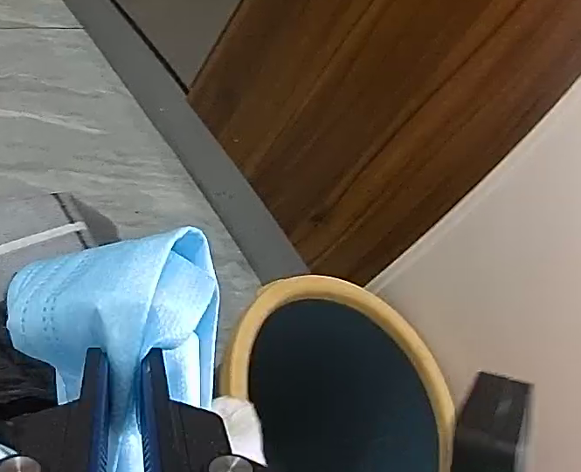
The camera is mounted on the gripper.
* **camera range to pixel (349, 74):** 65.8 cm
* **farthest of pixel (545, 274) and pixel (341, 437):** Pixel (341, 437)
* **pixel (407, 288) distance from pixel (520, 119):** 22.1 cm
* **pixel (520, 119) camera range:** 54.2 cm
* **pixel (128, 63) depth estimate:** 92.5 cm
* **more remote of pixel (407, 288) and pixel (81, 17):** Pixel (81, 17)
